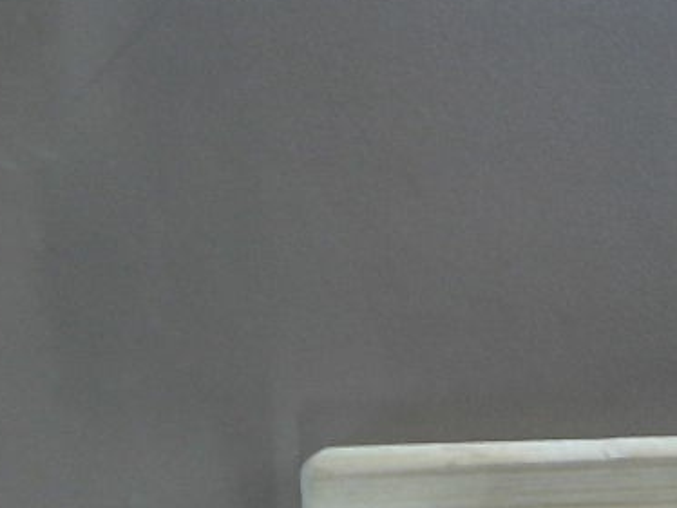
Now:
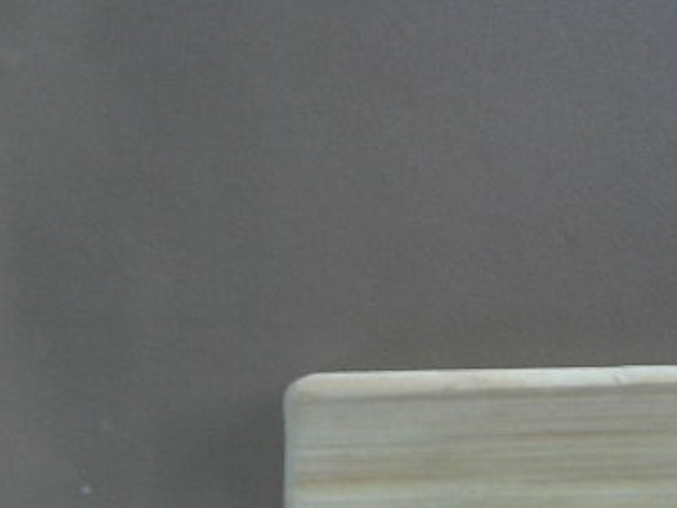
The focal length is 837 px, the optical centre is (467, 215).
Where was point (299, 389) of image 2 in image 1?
[314, 465]
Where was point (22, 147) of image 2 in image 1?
[57, 239]
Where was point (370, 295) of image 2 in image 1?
[378, 373]
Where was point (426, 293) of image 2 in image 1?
[430, 371]
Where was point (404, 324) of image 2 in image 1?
[410, 400]
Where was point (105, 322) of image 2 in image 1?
[135, 401]
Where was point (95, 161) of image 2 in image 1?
[124, 251]
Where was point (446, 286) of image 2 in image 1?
[448, 364]
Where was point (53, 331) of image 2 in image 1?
[87, 410]
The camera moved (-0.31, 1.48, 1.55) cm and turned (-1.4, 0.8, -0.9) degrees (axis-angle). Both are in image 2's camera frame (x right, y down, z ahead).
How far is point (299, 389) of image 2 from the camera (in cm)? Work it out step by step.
Match in image 1: (314, 465)
Lens distortion: small
Without the rotation = (314, 465) rotated by (1.4, -0.8, 0.9) degrees = (299, 441)
Disparity in y = 441 - 389 = 52 px
Pixels from centre = 441 - 215 = 226 px
Depth = (focal length × move down - pixels from centre × move ahead) / disparity = (837 × 1.48 - 226 × 1.55) / 52 = (1238.76 - 350.3) / 52 = 888.46 / 52 = 17.1 cm
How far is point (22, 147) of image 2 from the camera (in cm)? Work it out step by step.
Match in image 1: (57, 239)
Lens distortion: small
Without the rotation = (57, 239) rotated by (1.4, -0.8, 0.9) degrees = (42, 212)
Disparity in y = 212 - 147 = 65 px
Pixels from centre = 212 - 215 = -3 px
Depth = (focal length × move down - pixels from centre × move ahead) / disparity = (837 × 1.48 - (-3) × 1.55) / 65 = (1238.76 - (-4.65)) / 65 = 1243.41 / 65 = 19.1 cm
